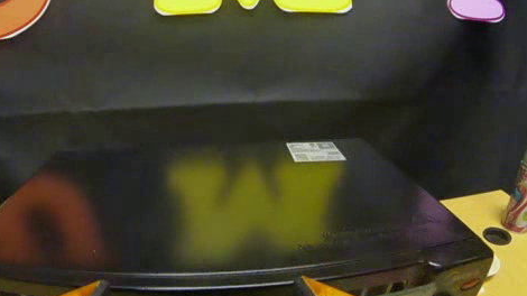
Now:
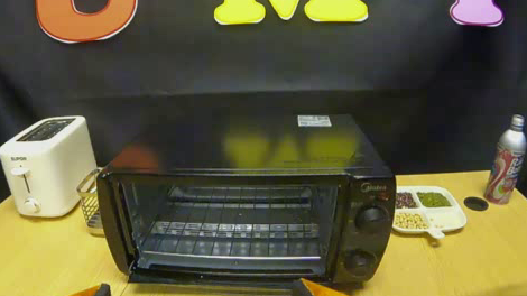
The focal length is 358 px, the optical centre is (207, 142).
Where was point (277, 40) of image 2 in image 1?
[237, 36]
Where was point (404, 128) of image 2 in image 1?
[395, 145]
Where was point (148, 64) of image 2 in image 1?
[63, 70]
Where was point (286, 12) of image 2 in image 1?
[249, 0]
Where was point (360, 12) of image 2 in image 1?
[343, 2]
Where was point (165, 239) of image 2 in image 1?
out of view
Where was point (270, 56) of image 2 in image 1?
[228, 57]
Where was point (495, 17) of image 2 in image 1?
[496, 12]
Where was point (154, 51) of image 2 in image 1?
[71, 52]
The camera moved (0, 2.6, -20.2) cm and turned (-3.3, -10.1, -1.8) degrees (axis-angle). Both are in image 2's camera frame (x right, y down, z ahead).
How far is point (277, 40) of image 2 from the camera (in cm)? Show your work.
Same point in image 1: (237, 36)
Lens distortion: too large to triangulate
Estimated depth ≈ 69.9 cm
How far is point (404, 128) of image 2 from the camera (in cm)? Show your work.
Same point in image 1: (395, 145)
Lens distortion: too large to triangulate
Estimated depth ≈ 71.7 cm
